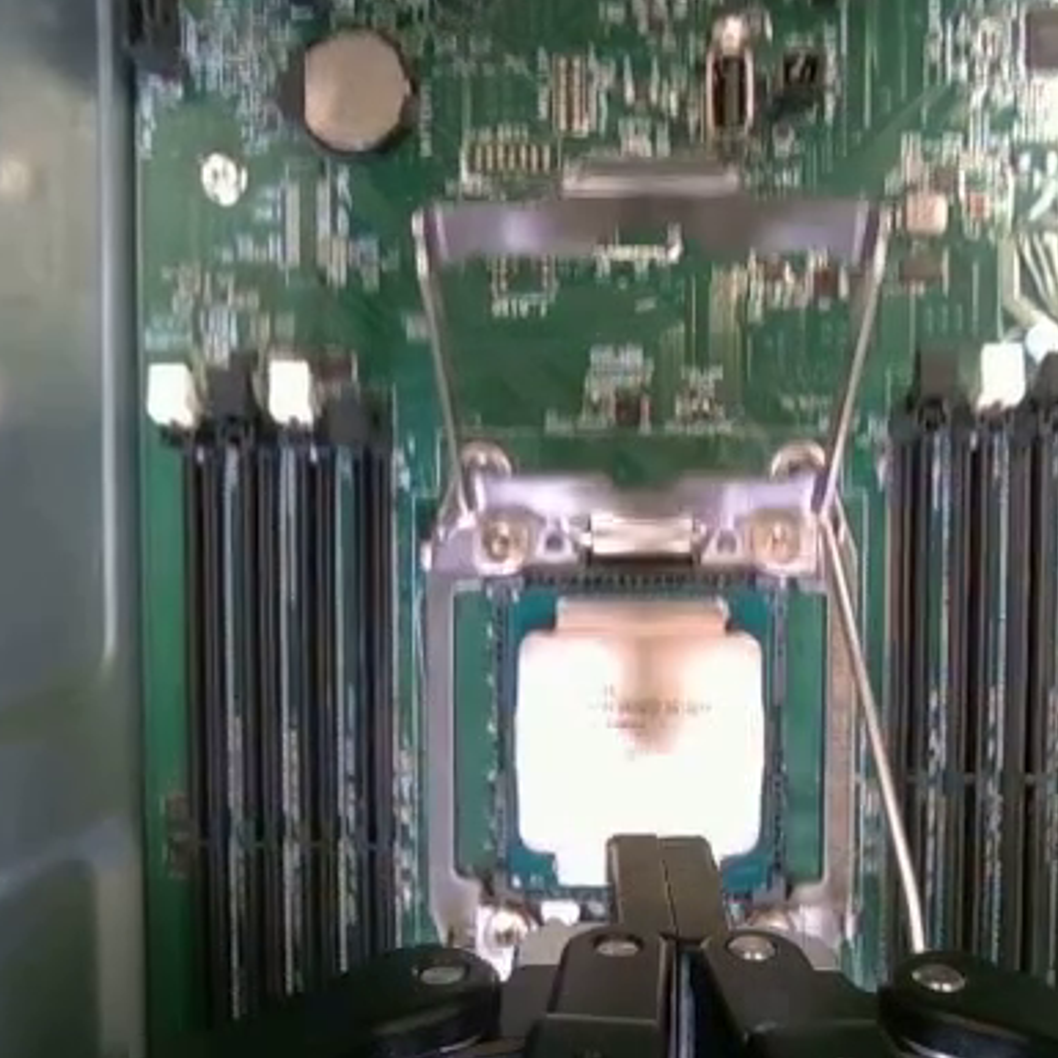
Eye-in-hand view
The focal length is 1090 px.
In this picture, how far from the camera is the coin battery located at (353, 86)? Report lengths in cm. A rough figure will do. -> 19 centimetres.
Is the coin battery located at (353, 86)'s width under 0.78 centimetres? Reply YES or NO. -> NO.
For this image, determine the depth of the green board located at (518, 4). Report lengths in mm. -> 188 millimetres.
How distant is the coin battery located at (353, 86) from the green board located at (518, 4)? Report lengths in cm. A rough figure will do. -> 3 centimetres.
